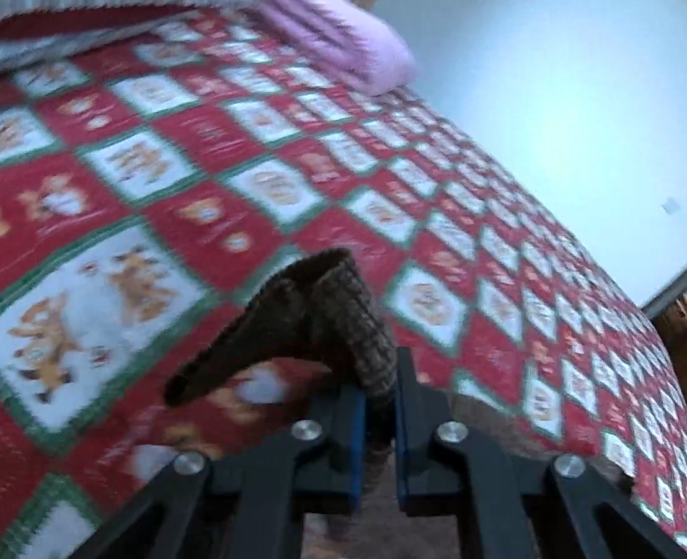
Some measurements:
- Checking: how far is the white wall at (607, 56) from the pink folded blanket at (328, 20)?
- Close to 164.8 centimeters.
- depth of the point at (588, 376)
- About 50.5 centimeters from the camera.
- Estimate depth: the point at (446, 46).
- Its depth is about 163.7 centimeters.
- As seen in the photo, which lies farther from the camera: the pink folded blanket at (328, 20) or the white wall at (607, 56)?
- The white wall is the farther one.
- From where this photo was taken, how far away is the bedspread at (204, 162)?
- Close to 33.1 centimeters.
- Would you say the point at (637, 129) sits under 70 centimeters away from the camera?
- No.
